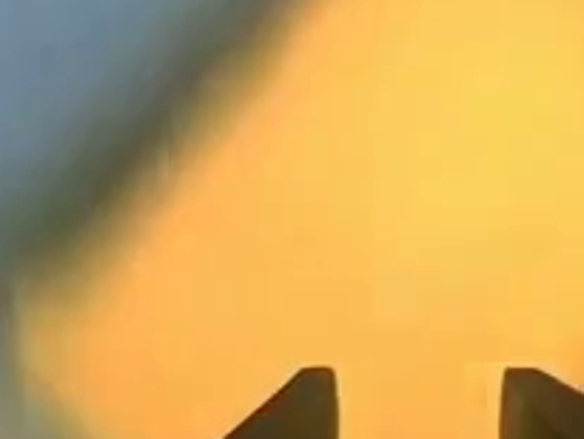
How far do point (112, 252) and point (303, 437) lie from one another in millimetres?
101

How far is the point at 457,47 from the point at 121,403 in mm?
93

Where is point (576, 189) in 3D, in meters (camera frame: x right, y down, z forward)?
(0.054, -0.006, 0.175)

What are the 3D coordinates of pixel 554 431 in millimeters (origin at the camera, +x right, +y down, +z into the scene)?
(24, 20, 85)

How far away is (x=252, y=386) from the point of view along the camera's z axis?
0.579ft

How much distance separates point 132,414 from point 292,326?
0.114 ft

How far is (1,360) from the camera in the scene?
218mm

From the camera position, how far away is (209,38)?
0.708ft

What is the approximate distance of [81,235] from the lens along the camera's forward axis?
0.709 feet

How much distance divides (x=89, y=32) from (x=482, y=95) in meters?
0.09

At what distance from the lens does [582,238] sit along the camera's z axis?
174 mm

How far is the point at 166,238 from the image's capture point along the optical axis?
0.582ft

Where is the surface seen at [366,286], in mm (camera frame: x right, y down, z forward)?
(14, 13, 176)

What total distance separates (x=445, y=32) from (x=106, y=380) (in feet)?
0.30

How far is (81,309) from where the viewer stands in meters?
0.18

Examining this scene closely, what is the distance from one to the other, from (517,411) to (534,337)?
0.08 m

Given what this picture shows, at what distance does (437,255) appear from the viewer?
0.18 meters

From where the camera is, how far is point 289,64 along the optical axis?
0.18 metres
